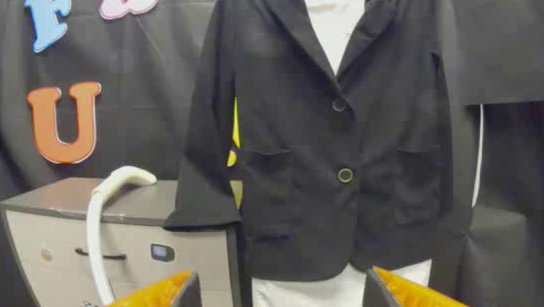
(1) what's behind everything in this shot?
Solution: a dark, black backdrop
(2) I want to know how far the point at <32, 19> is from the camera. Tell me briefly.
Solution: 81.2 centimetres or so.
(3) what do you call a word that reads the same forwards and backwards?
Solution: a palindrome
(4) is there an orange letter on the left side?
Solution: yes, there is
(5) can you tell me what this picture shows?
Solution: a black blazer hangs over something white in front of a dark backdrop, with a cabinet and some colorful letters to the left and orange gripper fingers at the bottom.
